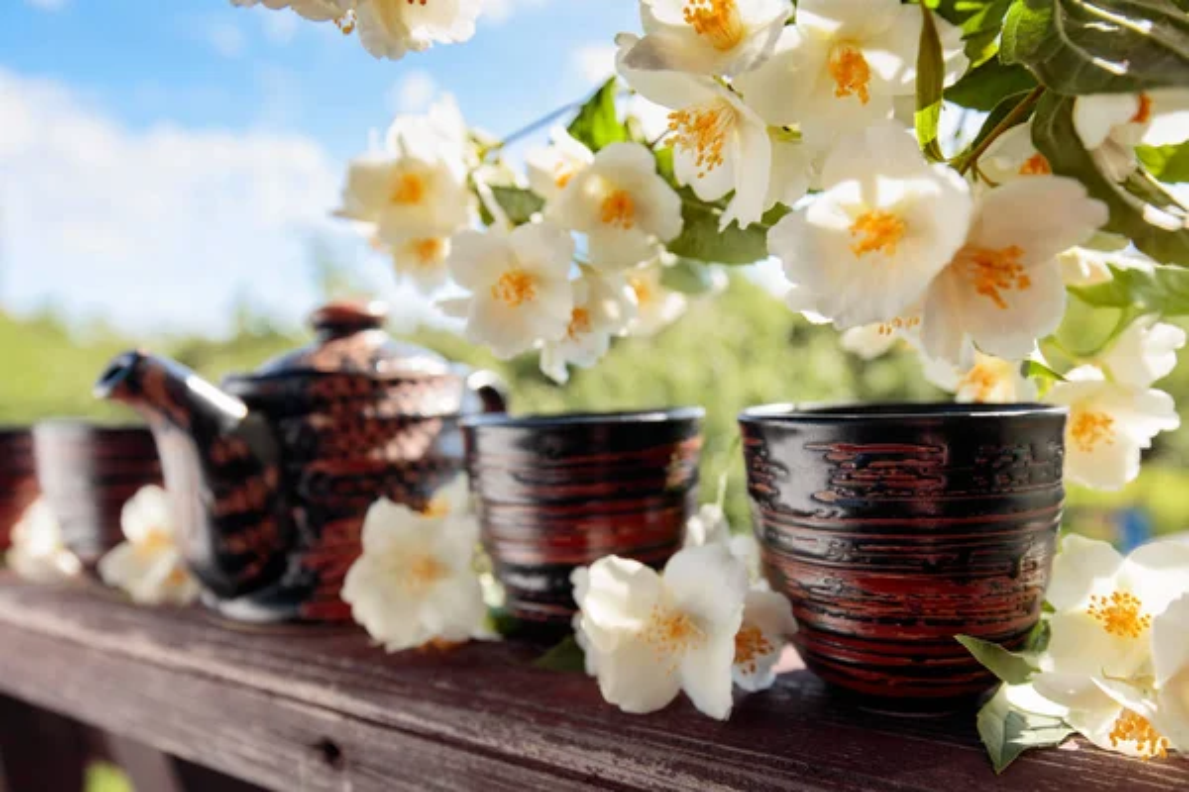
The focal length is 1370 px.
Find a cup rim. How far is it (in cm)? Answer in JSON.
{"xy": [890, 410], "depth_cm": 38.1}
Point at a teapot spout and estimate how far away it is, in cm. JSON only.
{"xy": [211, 472], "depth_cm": 45.6}
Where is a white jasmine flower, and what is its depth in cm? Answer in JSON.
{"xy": [874, 228], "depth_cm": 29.2}
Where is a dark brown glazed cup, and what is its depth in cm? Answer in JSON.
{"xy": [906, 535], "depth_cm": 32.6}
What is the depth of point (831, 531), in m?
0.333
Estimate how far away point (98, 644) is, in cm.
51.8
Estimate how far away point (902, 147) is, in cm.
28.8
